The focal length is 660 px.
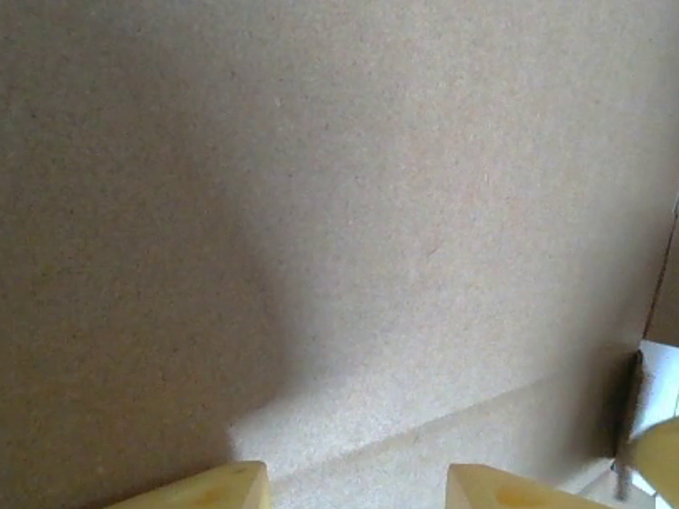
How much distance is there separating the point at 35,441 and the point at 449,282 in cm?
8.3

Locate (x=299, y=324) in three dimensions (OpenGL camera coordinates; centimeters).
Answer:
(-0.6, -1.1, -10.2)

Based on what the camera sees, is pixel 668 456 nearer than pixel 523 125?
No

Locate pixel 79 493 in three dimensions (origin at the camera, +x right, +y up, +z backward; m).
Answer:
(-0.031, -0.028, -0.078)

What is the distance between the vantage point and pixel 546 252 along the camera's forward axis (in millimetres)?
166

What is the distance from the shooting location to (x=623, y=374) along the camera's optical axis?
242 mm

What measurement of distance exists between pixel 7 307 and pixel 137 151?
0.86 inches

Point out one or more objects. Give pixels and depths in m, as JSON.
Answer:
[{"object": "cardboard panel", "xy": [232, 100], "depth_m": 0.083}]

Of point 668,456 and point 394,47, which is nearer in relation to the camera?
point 394,47

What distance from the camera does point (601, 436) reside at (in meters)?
0.236

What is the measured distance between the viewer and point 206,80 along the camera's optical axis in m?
0.080

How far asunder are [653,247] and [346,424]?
0.170 metres

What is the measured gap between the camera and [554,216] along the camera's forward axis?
0.166 m

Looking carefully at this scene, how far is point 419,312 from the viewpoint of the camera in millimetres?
127

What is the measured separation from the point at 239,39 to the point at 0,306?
42mm

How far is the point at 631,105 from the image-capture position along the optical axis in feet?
0.631

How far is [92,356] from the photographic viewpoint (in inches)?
2.97

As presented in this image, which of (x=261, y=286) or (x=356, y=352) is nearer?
(x=261, y=286)
